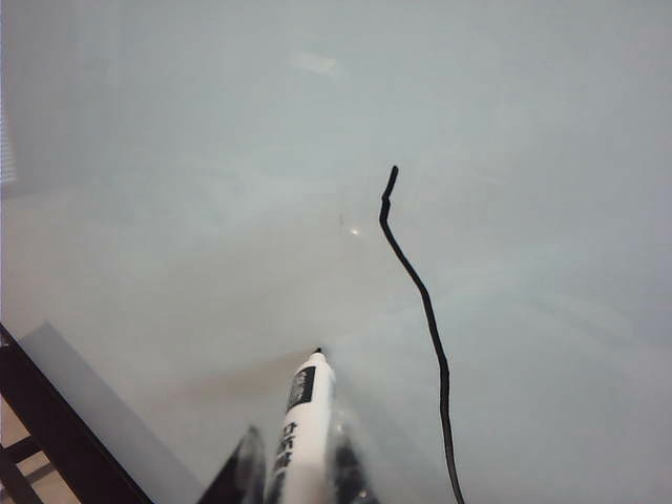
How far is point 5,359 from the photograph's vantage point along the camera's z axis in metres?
0.456

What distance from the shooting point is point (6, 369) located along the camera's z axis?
45.0 centimetres
